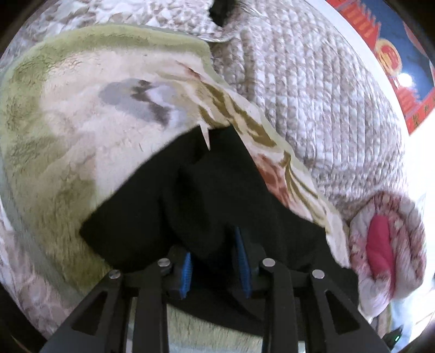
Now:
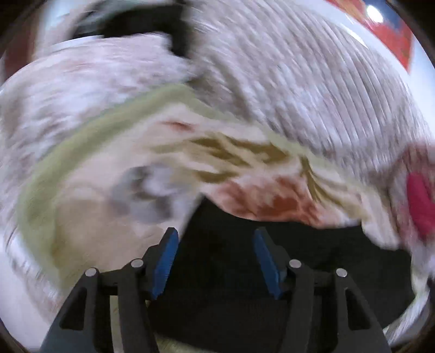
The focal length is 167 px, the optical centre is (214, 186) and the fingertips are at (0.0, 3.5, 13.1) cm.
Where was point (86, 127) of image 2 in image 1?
[112, 25]
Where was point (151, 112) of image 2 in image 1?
[171, 49]
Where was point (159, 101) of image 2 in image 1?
[181, 44]
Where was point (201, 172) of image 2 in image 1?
[200, 106]
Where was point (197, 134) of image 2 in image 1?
[206, 82]
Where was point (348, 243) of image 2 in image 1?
[312, 242]
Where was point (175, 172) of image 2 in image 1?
[178, 94]
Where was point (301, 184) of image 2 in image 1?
[281, 170]
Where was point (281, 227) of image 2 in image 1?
[257, 189]
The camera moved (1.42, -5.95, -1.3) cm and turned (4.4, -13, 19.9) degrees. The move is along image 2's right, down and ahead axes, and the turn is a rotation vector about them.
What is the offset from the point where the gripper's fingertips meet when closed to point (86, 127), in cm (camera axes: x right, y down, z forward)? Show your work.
In image 1: (112, 25)
Lens distortion: too large to triangulate
Estimated depth ≈ 15.5 cm
Right of the camera ≈ -16.2 cm
Down from the camera ≈ -7.5 cm
From the fingertips = (right, down, depth) - fingertips = (-16.2, -7.5, 15.5) - (0.0, 3.5, 13.1) = (-16.2, -11.0, 2.4) cm
Is that point where the fingertips would close? no
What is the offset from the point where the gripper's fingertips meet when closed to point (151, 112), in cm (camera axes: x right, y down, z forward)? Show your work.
In image 1: (171, 49)
Lens distortion: too large to triangulate
Estimated depth ≈ 26.2 cm
Right of the camera ≈ -11.3 cm
Down from the camera ≈ -13.2 cm
From the fingertips = (right, down, depth) - fingertips = (-11.3, -13.2, 26.2) - (0.0, 3.5, 13.1) = (-11.3, -16.7, 13.1) cm
Is that point where the fingertips would close? no
